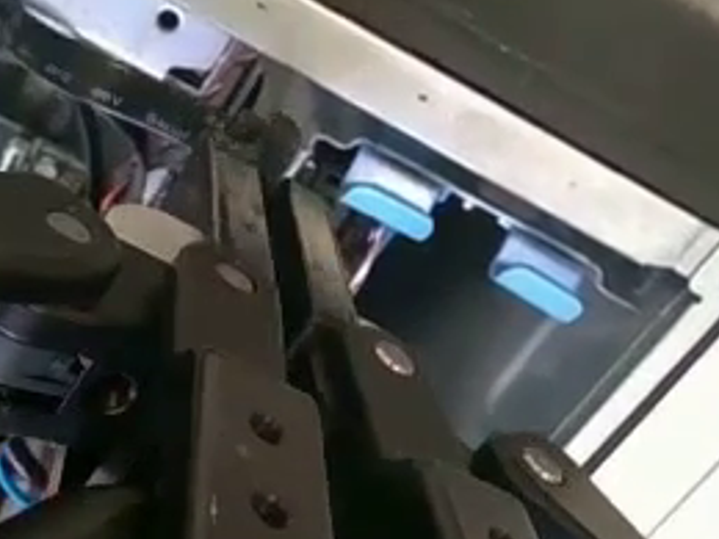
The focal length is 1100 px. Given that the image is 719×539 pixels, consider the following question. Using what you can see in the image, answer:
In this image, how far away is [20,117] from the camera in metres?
0.325

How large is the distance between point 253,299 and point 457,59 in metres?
0.059

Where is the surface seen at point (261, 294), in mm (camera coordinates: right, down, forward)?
(-12, 3, 129)

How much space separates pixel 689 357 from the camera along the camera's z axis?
7.69 inches

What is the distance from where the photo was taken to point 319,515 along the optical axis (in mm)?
88

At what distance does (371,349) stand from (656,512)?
322 mm

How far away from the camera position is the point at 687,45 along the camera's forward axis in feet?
0.552

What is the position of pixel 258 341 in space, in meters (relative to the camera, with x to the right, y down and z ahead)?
(-0.011, 0.008, 0.118)

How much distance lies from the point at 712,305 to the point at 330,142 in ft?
0.225

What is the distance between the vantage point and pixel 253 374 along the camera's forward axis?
10.3 cm

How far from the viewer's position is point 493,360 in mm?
250

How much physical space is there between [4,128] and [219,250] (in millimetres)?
212

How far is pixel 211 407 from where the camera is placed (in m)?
0.094

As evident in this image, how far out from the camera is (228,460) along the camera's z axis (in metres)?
0.087

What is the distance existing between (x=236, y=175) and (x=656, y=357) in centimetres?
8.3

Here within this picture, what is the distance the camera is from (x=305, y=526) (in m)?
0.086

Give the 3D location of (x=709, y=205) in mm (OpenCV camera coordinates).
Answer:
(54, -10, 180)
